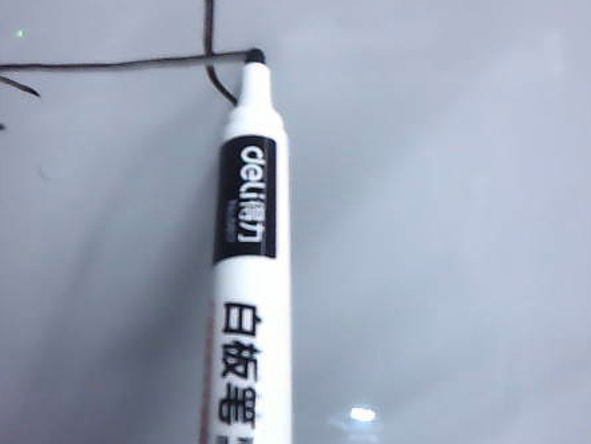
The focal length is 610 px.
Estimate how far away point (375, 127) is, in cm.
14.8
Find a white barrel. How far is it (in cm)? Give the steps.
Position in the image: (248, 280)
Edge pixels: (212, 316), (292, 322)
Apparent span = √((292 − 212)² + (322 − 316)²) = 80 px
Actual span ≈ 1.4 cm
Distance = focal length × actual span ÷ apparent span = 610 × 1.4 ÷ 80 = 10.7 cm
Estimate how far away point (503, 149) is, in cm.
14.3
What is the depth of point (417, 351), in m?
0.199
